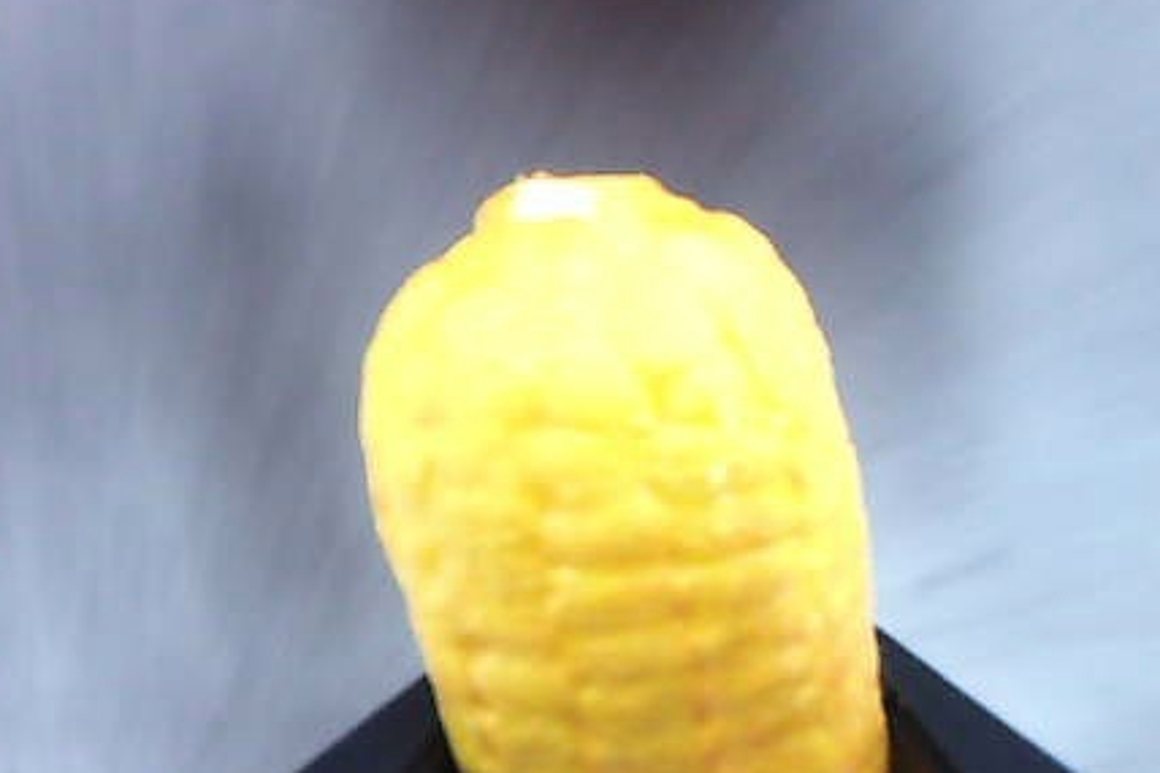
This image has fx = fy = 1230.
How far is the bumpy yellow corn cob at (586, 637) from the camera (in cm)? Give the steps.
True size ≈ 3.9 cm
Edges: (423, 656), (870, 605)
Apparent size = √((870 − 423)² + (656 − 605)²) = 450 px
Depth = focal length × true size ÷ apparent size = 1230 × 3.9 ÷ 450 = 10.7 cm
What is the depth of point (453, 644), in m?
0.10
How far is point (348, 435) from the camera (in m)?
0.19
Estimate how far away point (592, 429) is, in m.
0.09
